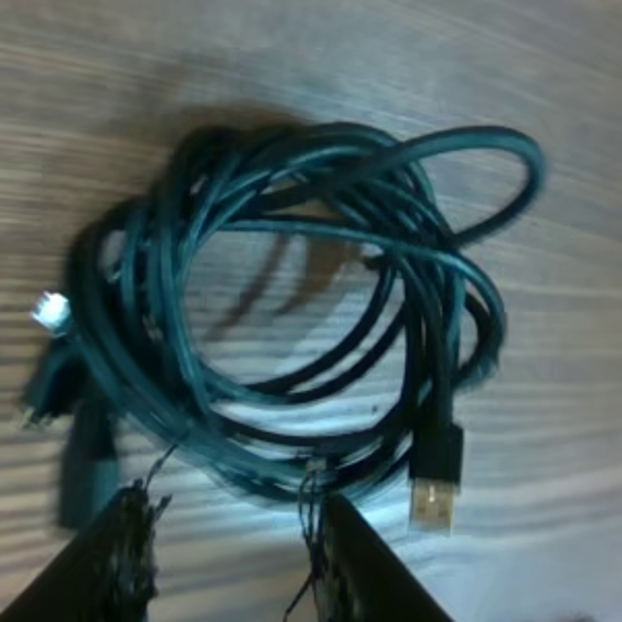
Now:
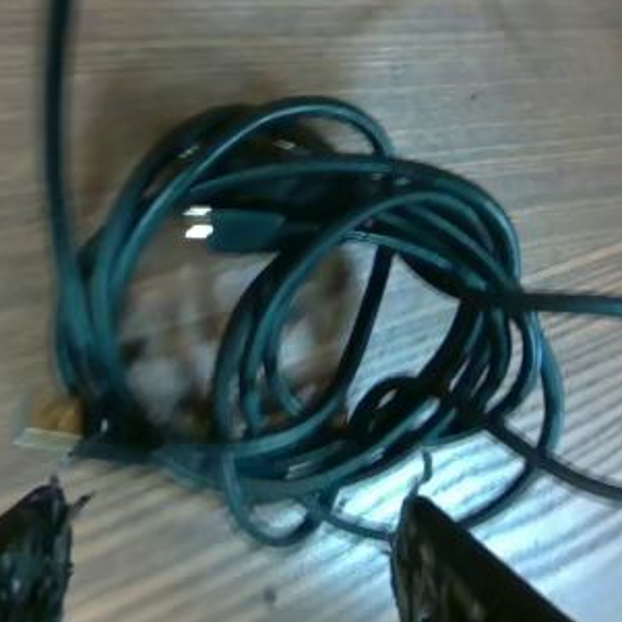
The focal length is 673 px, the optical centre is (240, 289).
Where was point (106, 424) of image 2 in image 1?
moved
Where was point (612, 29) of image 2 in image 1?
out of view
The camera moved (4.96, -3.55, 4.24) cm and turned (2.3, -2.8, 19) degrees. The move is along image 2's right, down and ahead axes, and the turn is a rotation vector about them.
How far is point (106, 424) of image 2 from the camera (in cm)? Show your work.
Same point in image 1: it moved, so can't triangulate
Depth by eye: about 16.3 cm
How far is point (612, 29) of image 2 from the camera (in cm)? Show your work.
Same point in image 1: out of view, so can't triangulate
Depth by eye: about 28.4 cm
